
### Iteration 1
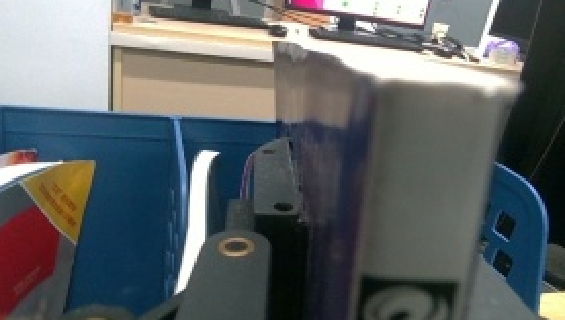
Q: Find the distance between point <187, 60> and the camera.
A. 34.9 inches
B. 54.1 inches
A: B

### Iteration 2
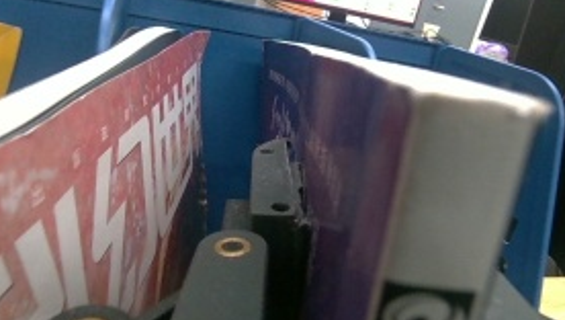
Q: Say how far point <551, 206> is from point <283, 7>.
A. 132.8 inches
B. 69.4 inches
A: B
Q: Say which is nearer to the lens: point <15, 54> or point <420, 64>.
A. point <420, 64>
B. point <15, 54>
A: B

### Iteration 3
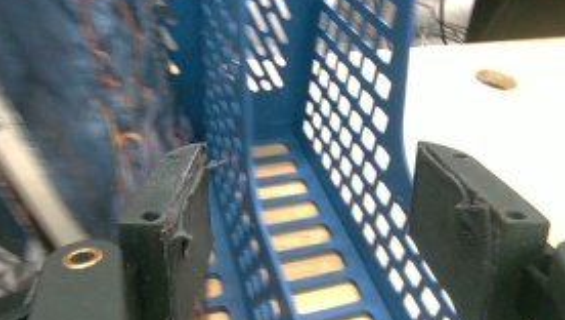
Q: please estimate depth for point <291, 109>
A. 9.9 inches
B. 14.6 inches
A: B
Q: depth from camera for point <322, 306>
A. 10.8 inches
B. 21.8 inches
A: A
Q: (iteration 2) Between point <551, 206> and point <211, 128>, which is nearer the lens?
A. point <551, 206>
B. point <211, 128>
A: A
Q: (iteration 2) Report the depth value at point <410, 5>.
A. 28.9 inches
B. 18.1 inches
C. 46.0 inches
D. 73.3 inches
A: D
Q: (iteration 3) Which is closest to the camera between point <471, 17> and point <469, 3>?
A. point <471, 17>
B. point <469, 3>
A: A
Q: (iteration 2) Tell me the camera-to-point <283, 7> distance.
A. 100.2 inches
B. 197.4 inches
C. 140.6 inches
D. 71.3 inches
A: D
